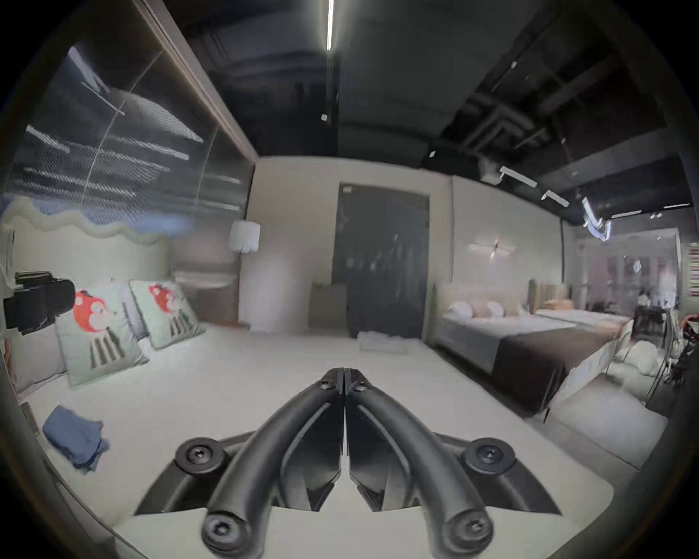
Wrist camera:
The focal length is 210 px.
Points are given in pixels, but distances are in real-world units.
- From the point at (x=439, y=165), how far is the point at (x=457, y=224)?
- ~1.08 m
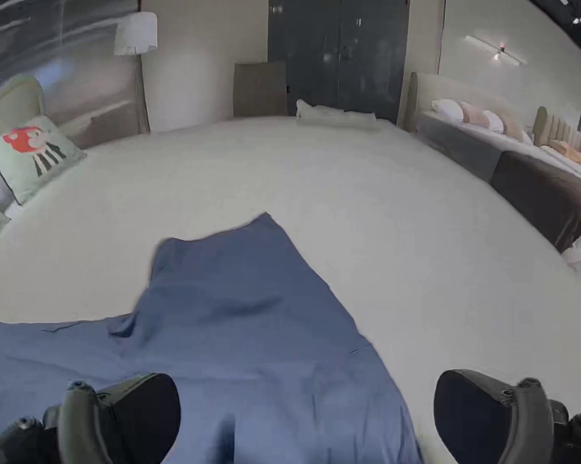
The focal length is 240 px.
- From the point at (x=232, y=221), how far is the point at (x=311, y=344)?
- ~0.20 m
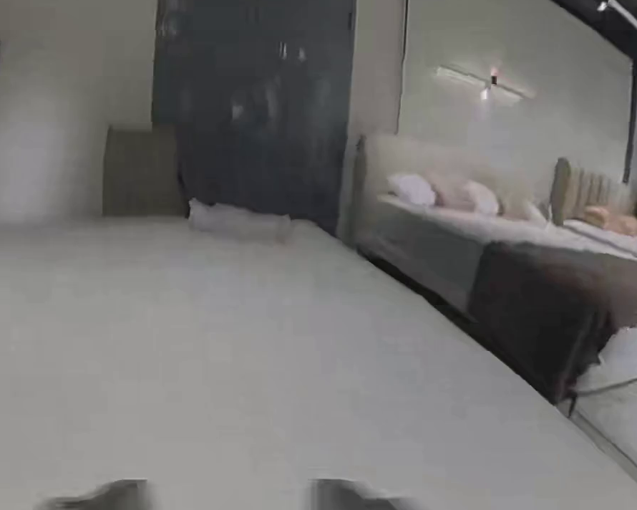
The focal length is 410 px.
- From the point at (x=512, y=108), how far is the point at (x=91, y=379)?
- ~4.07 m
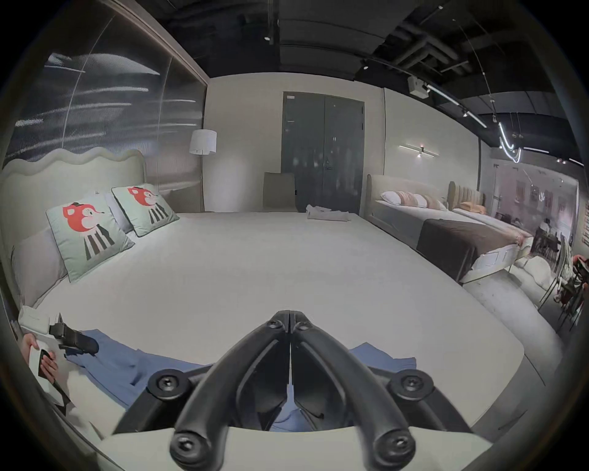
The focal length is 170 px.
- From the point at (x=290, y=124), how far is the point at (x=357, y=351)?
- ~3.05 m
